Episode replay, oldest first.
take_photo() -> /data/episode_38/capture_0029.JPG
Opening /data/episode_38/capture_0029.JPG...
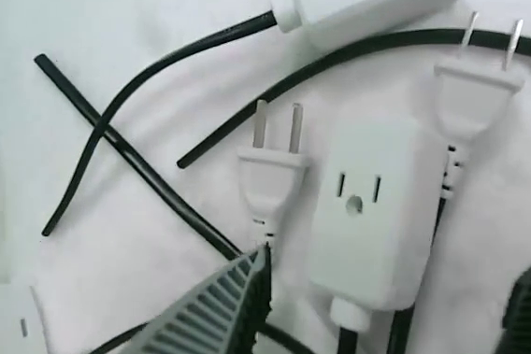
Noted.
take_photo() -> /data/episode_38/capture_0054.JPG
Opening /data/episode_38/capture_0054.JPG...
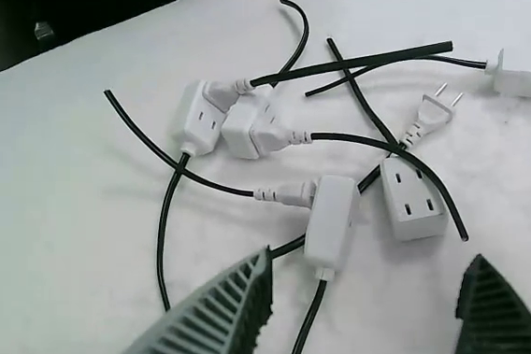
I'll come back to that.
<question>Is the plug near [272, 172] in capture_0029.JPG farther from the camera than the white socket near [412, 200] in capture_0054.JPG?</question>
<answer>no</answer>
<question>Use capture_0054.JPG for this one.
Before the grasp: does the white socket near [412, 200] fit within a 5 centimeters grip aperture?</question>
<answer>yes</answer>
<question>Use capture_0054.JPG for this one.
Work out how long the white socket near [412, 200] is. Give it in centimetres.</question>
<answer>approximately 4.4 centimeters</answer>
